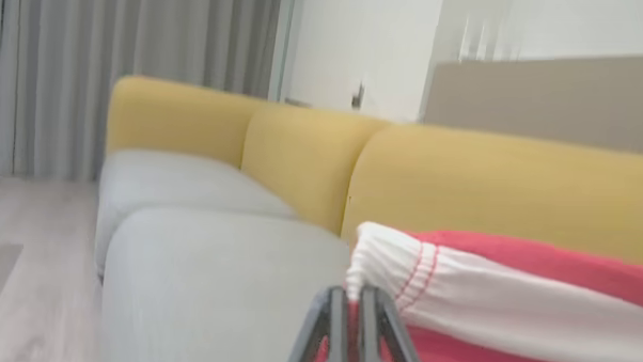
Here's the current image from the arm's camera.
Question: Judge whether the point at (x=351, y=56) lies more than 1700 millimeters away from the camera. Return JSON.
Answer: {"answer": true}

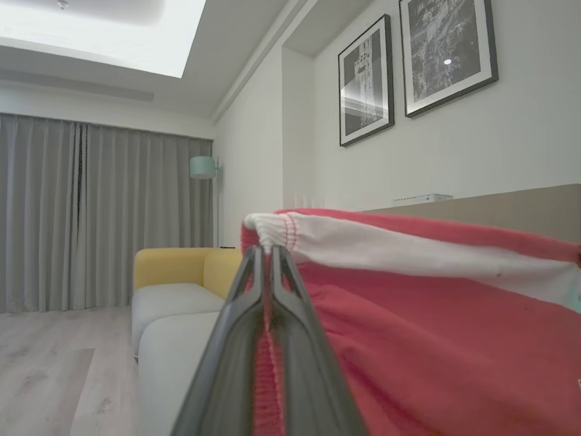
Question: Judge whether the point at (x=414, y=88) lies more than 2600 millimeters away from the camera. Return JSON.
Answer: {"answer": false}

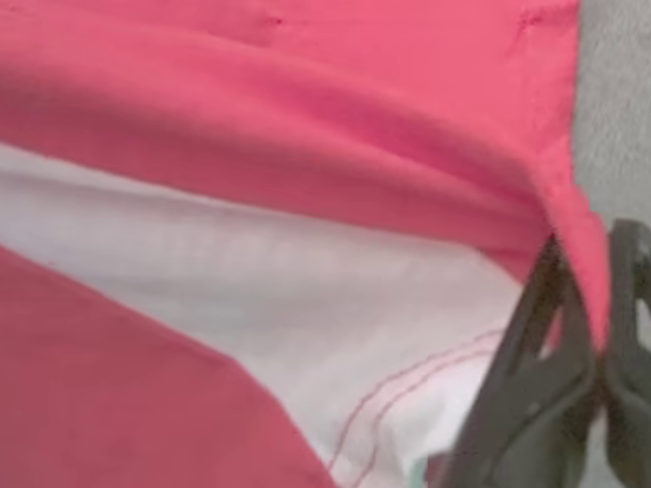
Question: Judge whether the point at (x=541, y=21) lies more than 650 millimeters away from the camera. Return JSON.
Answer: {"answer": false}

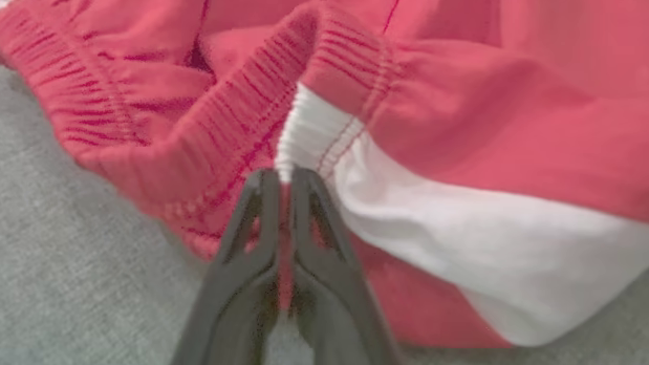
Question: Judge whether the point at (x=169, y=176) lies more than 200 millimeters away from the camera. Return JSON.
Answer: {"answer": false}

